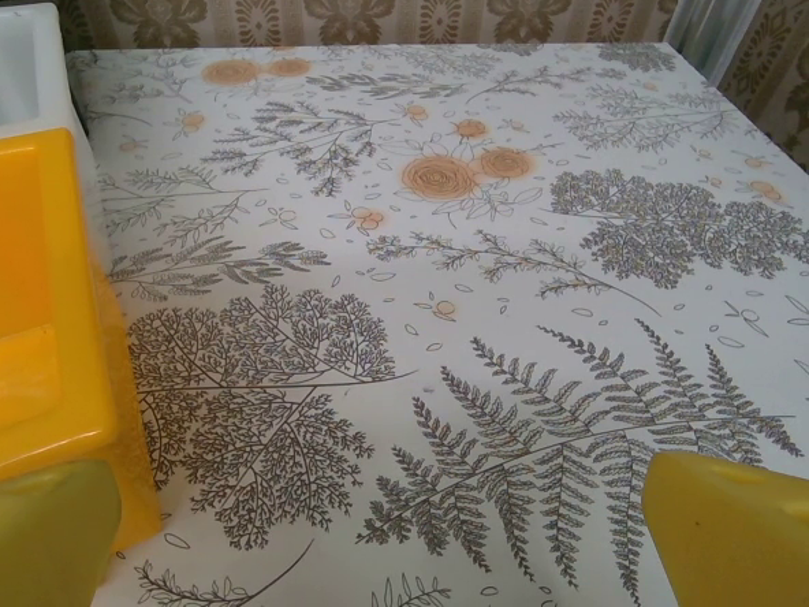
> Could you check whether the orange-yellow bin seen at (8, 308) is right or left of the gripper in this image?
Left
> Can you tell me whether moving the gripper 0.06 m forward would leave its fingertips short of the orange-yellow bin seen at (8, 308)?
Yep
